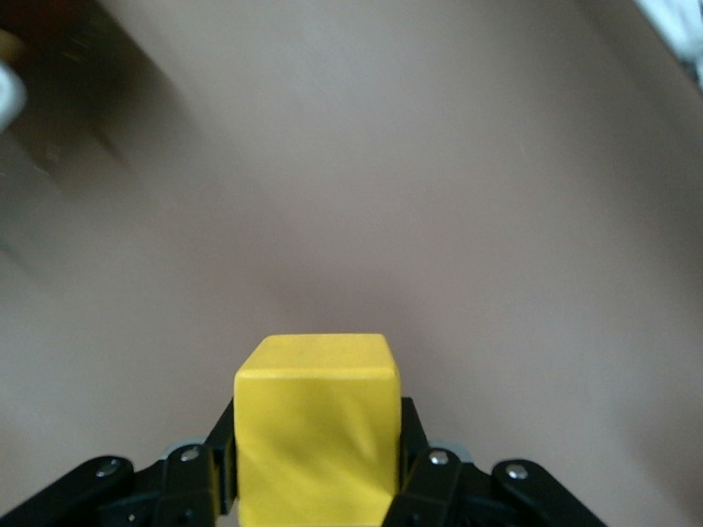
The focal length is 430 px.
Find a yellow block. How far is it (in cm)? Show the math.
Position in the image: (315, 395)
Endpoints: (235, 431), (399, 429)
Size in the image = √((399 - 235)² + (431 - 429)²) = 164 px
Physical size ≈ 5.1 cm
Depth = focal length · physical size / size in the image = 430 · 5.1 / 164 = 13.4 cm
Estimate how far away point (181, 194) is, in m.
0.454
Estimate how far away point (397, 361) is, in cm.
46.5
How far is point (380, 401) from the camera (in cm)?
13.3
